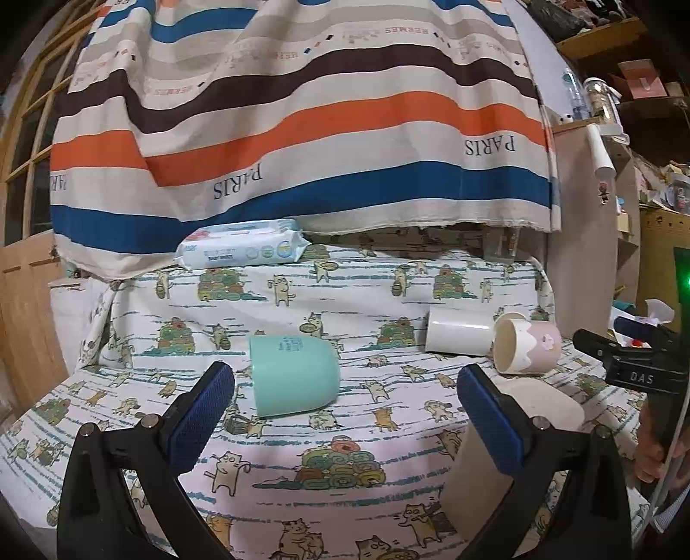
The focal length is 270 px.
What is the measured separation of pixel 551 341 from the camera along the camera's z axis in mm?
289

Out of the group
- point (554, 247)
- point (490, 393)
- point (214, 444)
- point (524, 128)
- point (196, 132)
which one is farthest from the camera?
point (554, 247)

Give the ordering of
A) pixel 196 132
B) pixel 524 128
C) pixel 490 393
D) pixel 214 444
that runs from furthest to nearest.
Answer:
1. pixel 524 128
2. pixel 196 132
3. pixel 214 444
4. pixel 490 393

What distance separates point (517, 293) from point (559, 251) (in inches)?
6.08

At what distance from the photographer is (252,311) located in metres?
0.401

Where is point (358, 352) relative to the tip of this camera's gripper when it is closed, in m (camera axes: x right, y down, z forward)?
(0.026, 0.076, 0.310)

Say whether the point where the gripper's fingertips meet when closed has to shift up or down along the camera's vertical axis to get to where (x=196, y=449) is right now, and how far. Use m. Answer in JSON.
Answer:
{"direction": "down", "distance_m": 0.023}

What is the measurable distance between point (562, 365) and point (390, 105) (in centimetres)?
55.9

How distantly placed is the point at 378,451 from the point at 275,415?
0.398ft

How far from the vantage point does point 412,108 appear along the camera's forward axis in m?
0.377

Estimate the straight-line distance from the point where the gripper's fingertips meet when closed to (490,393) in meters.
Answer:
0.073

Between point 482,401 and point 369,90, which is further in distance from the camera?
point 369,90

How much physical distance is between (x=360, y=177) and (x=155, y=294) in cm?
40.7

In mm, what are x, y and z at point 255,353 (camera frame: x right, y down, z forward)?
(-85, 64, 240)

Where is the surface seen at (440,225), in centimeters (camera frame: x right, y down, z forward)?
(16.1, -10.4, 41.3)

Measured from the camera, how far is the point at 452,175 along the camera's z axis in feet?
1.349

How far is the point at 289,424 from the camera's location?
0.834ft

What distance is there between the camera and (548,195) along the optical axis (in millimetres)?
431

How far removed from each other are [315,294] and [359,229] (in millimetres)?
154

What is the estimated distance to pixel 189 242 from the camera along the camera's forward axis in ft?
1.193

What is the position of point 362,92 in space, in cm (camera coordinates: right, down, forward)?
(3.4, -35.7, 38.9)

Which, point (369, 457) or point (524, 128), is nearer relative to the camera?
point (369, 457)

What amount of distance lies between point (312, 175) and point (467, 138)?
0.334 m

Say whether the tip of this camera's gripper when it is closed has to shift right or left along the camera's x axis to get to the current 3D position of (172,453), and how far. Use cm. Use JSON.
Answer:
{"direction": "left", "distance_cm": 5.1}

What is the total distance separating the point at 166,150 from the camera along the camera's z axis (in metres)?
0.337

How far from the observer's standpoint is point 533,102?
1.244 ft
